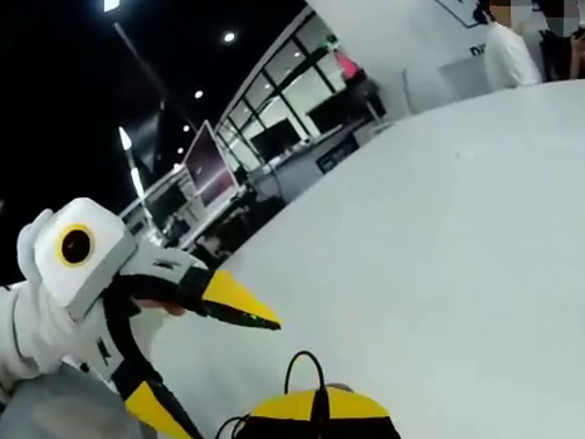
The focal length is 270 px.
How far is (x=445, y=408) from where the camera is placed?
0.099 meters

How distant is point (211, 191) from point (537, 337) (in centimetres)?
92.6

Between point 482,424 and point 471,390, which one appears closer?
point 482,424

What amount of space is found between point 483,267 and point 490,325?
57 mm

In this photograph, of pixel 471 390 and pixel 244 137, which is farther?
pixel 244 137

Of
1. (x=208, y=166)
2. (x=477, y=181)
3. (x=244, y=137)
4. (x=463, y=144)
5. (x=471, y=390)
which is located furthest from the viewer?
(x=244, y=137)

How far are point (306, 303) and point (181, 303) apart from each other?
0.510 ft

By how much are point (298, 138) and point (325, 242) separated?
2.648m

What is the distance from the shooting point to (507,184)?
0.230m

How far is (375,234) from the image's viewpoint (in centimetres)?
31.8

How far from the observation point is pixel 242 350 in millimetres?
271

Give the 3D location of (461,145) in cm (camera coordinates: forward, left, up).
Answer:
(40.9, -30.5, 15.0)

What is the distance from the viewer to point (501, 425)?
0.224 ft

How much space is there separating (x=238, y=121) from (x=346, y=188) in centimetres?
475.5

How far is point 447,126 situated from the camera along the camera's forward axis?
1.851 feet

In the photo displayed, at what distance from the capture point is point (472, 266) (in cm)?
17.6

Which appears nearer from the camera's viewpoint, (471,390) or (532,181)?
(471,390)

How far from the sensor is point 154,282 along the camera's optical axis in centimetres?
15.9

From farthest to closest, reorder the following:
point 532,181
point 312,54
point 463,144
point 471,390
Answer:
point 312,54
point 463,144
point 532,181
point 471,390

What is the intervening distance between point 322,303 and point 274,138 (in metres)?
2.657

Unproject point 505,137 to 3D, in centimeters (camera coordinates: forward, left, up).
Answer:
(32.8, -34.9, 15.6)

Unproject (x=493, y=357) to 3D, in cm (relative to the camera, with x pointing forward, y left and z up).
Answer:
(10.4, -11.5, -7.6)

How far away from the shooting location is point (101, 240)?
144 mm
